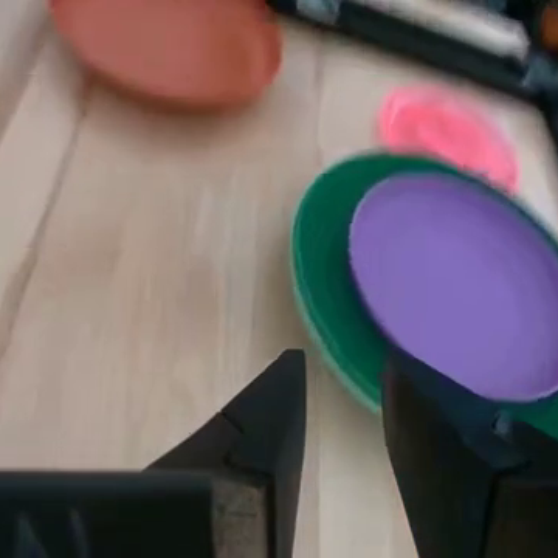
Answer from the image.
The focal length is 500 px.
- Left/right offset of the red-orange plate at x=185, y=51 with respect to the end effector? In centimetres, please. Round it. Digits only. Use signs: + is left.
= 11
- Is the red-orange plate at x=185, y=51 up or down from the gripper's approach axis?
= up
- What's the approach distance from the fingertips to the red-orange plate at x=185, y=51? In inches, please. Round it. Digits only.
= 16
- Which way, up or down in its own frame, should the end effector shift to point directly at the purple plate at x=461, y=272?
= down
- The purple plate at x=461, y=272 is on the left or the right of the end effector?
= right
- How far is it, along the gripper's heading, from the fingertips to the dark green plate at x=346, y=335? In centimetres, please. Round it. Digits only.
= 18
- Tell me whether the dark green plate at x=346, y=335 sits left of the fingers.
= No
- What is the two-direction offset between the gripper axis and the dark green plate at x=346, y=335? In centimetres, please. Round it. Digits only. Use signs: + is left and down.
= (-2, 8)
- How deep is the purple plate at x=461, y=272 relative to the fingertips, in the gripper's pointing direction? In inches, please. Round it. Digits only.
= 11
